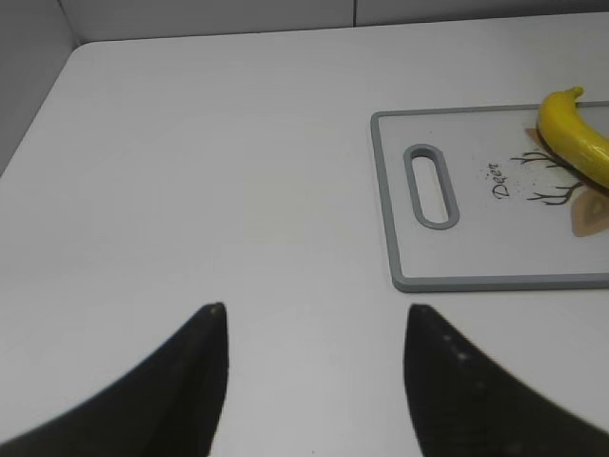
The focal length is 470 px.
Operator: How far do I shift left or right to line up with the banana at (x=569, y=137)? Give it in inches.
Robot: 9.5 in right
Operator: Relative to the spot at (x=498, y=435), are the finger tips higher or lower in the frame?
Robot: higher
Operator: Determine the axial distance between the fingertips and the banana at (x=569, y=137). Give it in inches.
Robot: about 13.4 in
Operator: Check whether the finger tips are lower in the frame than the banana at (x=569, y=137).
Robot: yes
